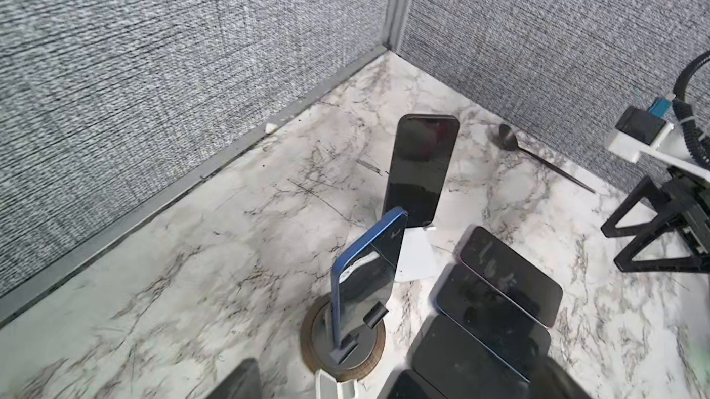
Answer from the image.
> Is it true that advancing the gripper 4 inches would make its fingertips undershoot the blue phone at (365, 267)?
Yes.
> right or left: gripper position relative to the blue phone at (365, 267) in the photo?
Right.
